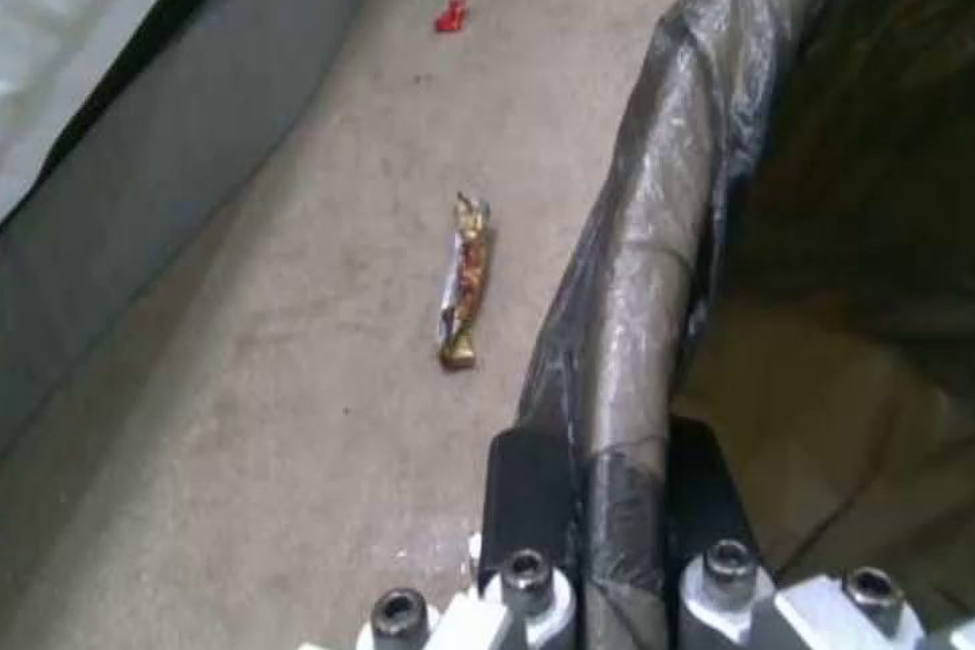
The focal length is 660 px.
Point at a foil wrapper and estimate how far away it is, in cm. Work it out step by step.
Position in the image: (462, 294)
Edges: (453, 370), (475, 201)
Apparent size = sqrt((475 - 453)**2 + (370 - 201)**2) = 170 px
True size ~ 17.7 cm
Depth = focal length * true size / apparent size = 660 * 17.7 / 170 = 68.7 cm
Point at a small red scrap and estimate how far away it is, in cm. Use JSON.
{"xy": [453, 19], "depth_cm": 113.3}
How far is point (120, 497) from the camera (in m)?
0.61
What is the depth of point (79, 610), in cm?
55.3
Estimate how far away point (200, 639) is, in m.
0.53
